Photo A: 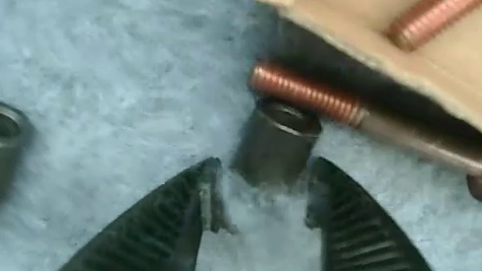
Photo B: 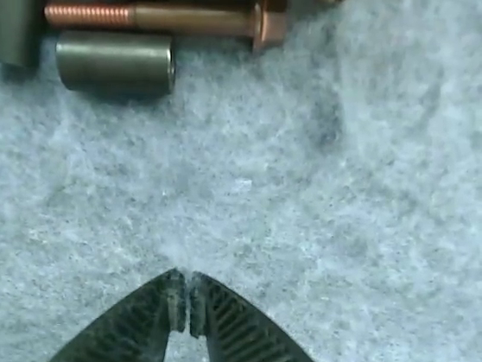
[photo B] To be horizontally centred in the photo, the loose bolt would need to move right.
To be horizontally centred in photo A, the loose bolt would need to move left.
